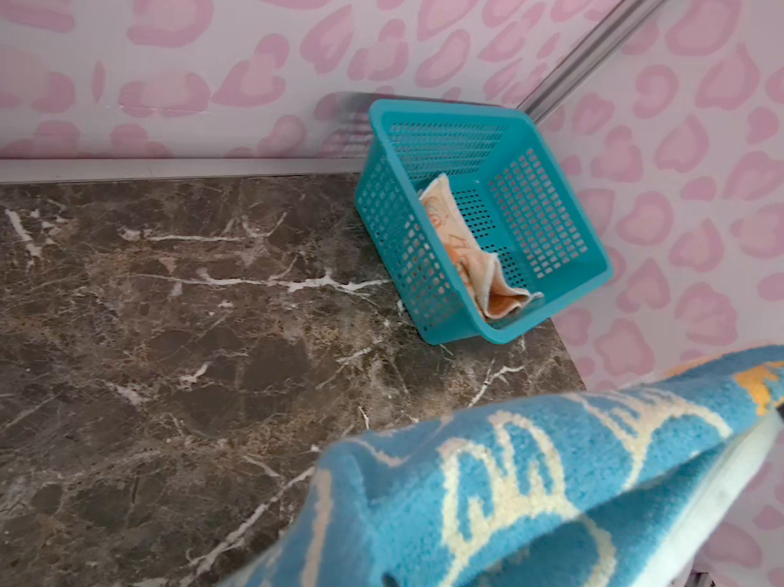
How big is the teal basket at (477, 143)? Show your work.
Physical size ~ 26.3 cm
Opposite edges: (411, 100), (530, 327)
Size in pixels = sqrt((530 - 411)**2 + (327 - 100)**2) = 256 px
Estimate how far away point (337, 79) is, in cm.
44.6
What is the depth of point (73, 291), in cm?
32.4
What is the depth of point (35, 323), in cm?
30.4
